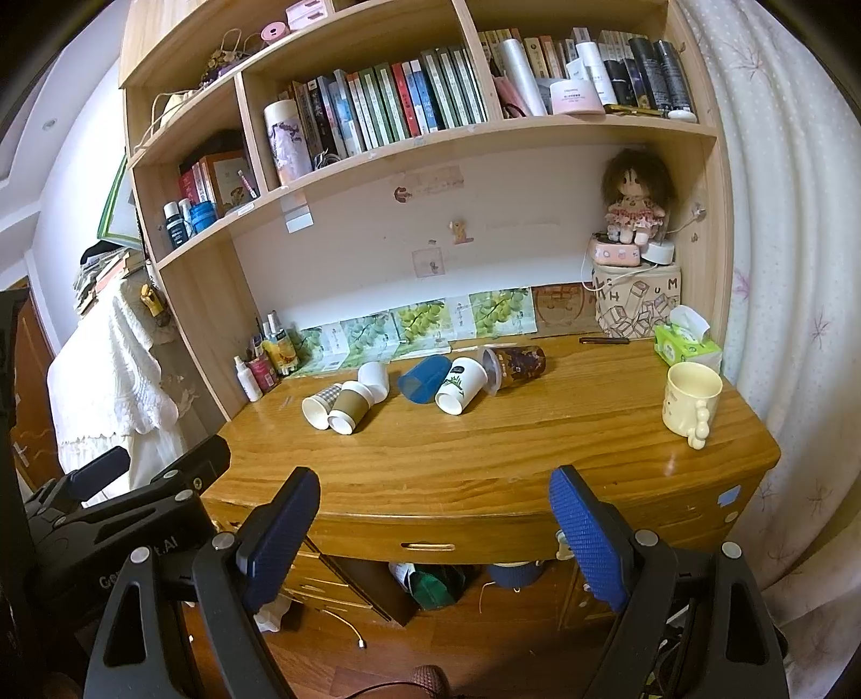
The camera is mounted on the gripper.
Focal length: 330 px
Query: The frosted white cup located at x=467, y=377 is fixed in place; which horizontal direction should the mug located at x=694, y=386 be shifted to reach it?
Result: left
Query: Is the frosted white cup narrow enough to fit between gripper fingers opened all the way to 10 centimeters? (yes/no)
Result: yes
